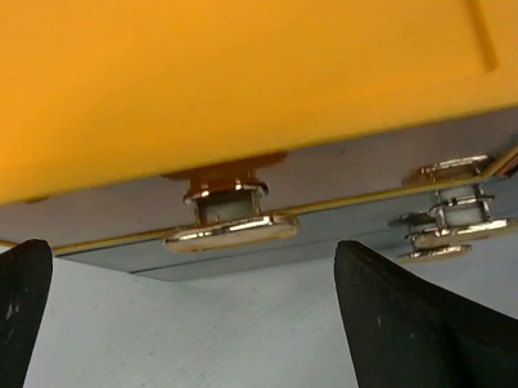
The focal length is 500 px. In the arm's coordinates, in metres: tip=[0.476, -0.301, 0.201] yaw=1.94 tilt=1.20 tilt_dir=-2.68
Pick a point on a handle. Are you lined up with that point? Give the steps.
Handle: at (230, 224)
Where the gripper would land if lowered straight down: (190, 250)
Error right in the picture ≈ 0.015 m
Error up in the picture ≈ 0.005 m
Picture right, in the arm's axes = (cos(yaw), sin(yaw)) = (cos(1.94), sin(1.94)) = (-0.361, 0.933)
Picture up, in the arm's axes = (-sin(yaw), cos(yaw)) = (-0.933, -0.361)
Move = error right · picture right + error up · picture up = 0.015 · (-0.361, 0.933) + 0.005 · (-0.933, -0.361) = (-0.010, 0.012) m
Goal = tip + move = (0.476, -0.301) + (-0.010, 0.012) = (0.466, -0.289) m
Length of the move = √((-0.010)² + 0.012²) = 0.016 m
Lined up (within 0.02 m)? 0.016 < 0.02, so yes
